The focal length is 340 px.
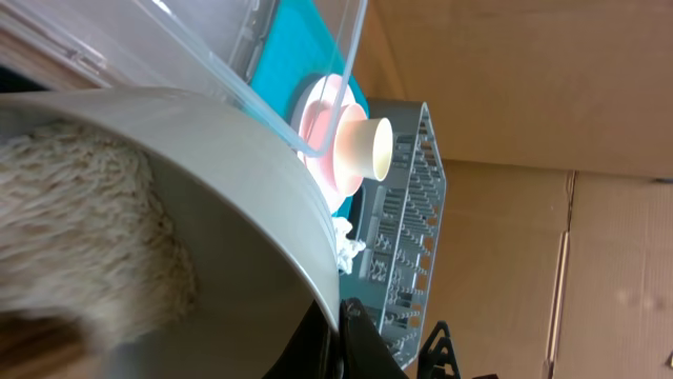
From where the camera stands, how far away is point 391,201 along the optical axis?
0.554 m

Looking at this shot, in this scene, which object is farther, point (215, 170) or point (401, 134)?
point (401, 134)

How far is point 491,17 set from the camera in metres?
0.569

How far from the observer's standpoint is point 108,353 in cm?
12.2

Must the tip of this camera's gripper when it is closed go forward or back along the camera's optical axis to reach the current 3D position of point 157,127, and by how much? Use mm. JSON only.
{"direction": "back", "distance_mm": 26}

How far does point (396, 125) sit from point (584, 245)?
81.4 cm

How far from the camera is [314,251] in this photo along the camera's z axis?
8.0 cm

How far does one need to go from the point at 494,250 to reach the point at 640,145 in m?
0.469

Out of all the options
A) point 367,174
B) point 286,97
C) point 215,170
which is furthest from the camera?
point 367,174

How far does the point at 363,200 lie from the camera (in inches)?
22.21

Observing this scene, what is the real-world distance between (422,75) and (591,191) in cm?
70.9

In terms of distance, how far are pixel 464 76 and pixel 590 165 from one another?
0.564m

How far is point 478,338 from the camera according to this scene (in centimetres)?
103.9

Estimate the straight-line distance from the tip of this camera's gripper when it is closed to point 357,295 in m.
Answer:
0.447

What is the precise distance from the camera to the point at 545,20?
55.2 centimetres

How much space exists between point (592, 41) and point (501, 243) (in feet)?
2.239

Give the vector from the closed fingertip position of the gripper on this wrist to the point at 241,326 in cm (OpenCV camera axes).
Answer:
(-3.8, 2.1, 4.1)

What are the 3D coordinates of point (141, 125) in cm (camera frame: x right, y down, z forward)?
(-3.9, -1.3, 6.7)

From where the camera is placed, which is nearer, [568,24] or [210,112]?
[210,112]

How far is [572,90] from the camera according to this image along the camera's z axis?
0.696m

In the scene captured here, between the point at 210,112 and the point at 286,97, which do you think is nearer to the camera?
the point at 210,112

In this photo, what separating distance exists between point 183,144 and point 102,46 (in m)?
0.186

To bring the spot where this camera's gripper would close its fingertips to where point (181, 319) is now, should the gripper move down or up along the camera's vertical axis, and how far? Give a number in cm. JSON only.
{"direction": "down", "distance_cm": 1.9}

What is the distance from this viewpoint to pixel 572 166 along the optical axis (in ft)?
3.360

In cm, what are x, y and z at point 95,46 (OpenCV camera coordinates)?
(-14.1, -8.3, 19.6)

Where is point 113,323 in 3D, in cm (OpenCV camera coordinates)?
(-8.2, 4.9, 12.4)

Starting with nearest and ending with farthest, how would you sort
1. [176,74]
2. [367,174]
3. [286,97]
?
[176,74], [286,97], [367,174]
